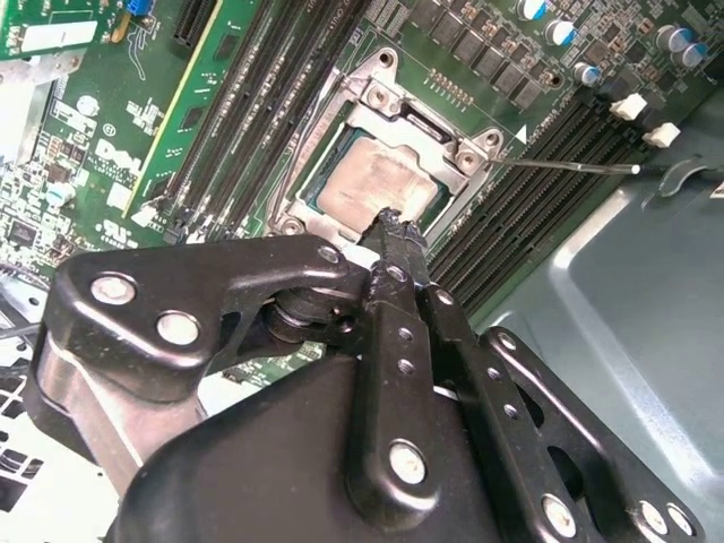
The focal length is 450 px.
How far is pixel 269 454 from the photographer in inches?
2.38

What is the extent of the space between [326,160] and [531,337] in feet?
0.404

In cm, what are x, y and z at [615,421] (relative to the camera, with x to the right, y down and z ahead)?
(8.8, 5.2, 15.3)

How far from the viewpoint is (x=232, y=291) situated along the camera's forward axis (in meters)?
0.085

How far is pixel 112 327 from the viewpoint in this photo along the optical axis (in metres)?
0.063

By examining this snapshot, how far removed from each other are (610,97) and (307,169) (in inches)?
4.82

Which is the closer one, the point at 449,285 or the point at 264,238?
the point at 264,238

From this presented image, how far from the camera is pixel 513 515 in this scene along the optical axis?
6.5 centimetres

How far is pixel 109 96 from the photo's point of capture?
18.3 cm

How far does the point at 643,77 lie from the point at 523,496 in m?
0.183

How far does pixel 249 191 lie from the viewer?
203 millimetres

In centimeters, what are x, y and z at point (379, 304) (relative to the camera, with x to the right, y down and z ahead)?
(0.4, 0.8, 10.1)

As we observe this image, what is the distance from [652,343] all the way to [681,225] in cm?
4.9

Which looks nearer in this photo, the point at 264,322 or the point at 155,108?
the point at 264,322

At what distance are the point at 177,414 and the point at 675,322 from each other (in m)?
0.164

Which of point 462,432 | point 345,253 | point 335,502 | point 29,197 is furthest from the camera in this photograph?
point 29,197

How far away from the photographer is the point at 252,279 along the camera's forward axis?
3.54 inches

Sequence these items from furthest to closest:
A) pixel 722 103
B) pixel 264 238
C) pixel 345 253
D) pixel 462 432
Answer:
pixel 722 103, pixel 345 253, pixel 264 238, pixel 462 432

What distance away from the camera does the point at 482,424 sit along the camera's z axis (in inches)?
3.17

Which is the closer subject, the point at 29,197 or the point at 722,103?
the point at 722,103

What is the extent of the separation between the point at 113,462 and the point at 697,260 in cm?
18.7

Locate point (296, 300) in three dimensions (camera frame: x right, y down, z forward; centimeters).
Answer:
(-1.5, 0.7, 10.6)

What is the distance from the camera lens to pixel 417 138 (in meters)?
0.185
